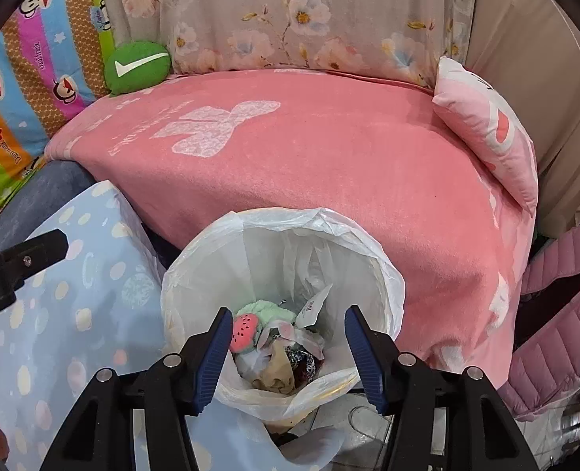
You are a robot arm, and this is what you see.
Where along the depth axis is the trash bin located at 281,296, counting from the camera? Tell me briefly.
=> Roughly 17.5 in.
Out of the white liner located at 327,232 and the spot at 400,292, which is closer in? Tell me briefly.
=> It looks like the spot at 400,292 is nearer.
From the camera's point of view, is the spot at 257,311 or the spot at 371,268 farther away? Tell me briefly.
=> It's the spot at 257,311.
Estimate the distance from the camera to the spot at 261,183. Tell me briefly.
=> Roughly 13.2 in.
